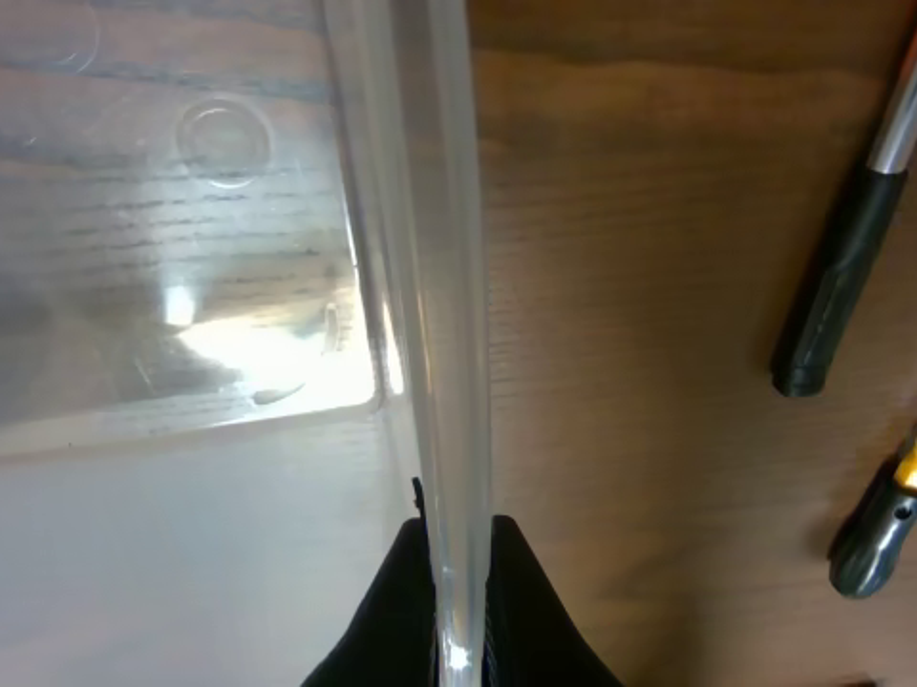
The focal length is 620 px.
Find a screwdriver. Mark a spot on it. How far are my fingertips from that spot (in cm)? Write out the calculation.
Where the fingertips would meet: pixel (451, 567), depth ≈ 9.5 cm
Screwdriver: pixel (833, 283), depth ≈ 18.5 cm
Forward = object depth - fingertip depth = 18.5 - 9.5 = 9.0 cm
Right of the fingertips ≈ 11.5 cm
Down from the fingertips ≈ -5.2 cm
Total distance = sqrt(forward^2 + right^2 + down^2) = sqrt(9.0^2 + 11.5^2 + (-5.2)^2) = 15.5 cm
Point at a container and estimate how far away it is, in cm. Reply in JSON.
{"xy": [167, 365], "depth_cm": 17.6}
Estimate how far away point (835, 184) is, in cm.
17.7
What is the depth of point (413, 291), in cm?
17.7
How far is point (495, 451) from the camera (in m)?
0.219
